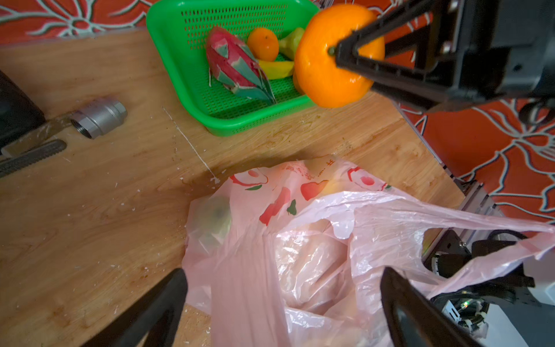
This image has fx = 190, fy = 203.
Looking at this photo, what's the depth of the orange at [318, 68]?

0.164 m

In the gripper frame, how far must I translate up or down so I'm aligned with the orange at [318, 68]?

up: 0.084 m

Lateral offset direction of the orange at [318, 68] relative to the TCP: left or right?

right

